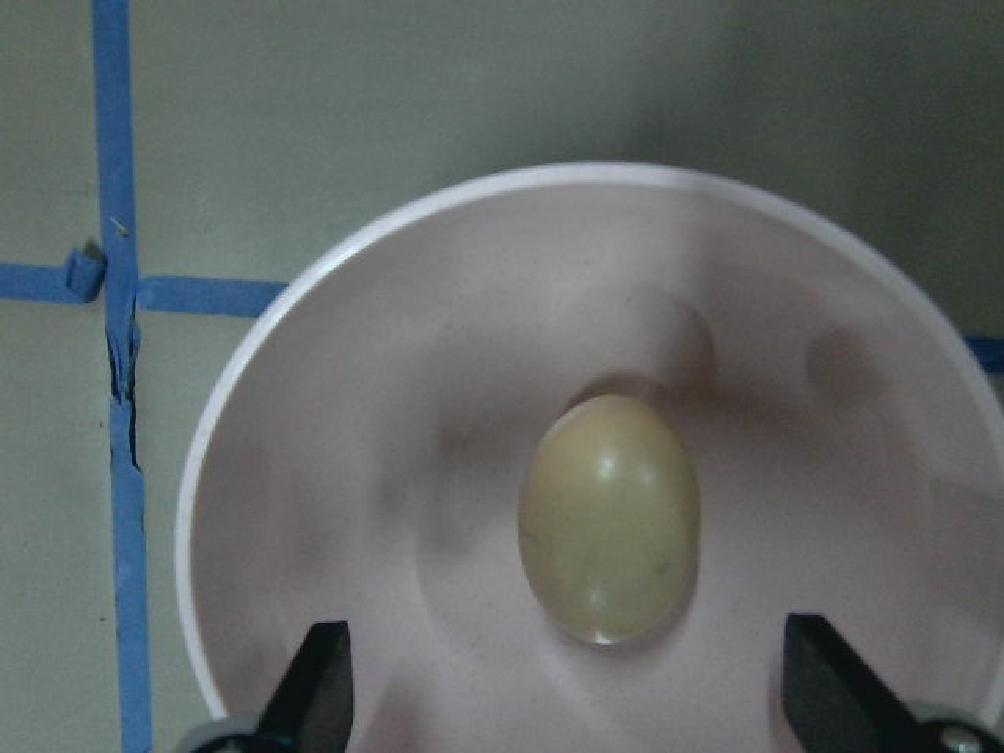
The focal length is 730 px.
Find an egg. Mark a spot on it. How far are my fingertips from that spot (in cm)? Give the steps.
Where the fingertips would meet: at (562, 640), depth ≈ 16.0 cm
Egg: at (612, 498), depth ≈ 16.0 cm
Forward = object depth - fingertip depth = 16.0 - 16.0 = 0.0 cm
Right of the fingertips ≈ 1.1 cm
Down from the fingertips ≈ -3.1 cm
Total distance = √(forward² + right² + down²) = √(0.0² + 1.1² + (-3.1)²) = 3.3 cm
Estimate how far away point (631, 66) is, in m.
0.178
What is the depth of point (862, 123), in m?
0.176
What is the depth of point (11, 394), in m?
0.205
